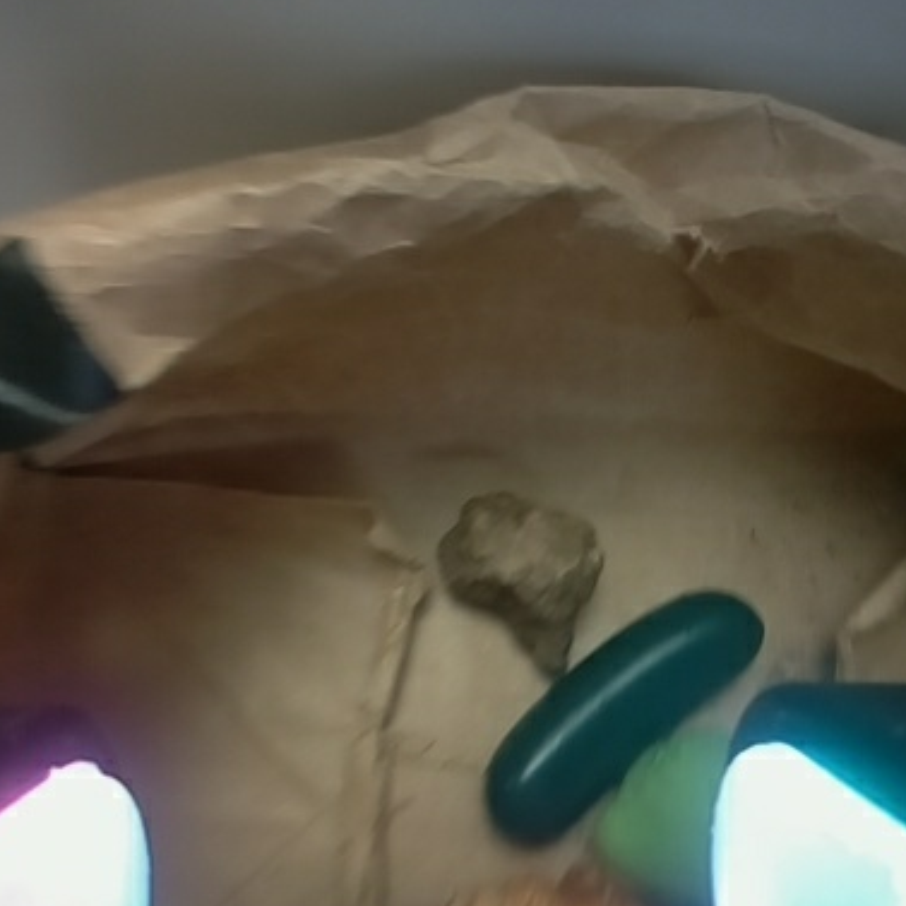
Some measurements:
Quick check: the plastic pickle wider than 4 cm? (yes/no) Answer: No
Please compute the straight-line distance between the pale green ball at pixel [669, 820] and the brown paper bag at pixel [678, 210]. Answer: Approx. 11.5 cm
What's the real length of the plastic pickle, longest dimension? Answer: Approx. 7.2 cm
Pick the nearer of the brown paper bag and the pale green ball. Answer: The brown paper bag
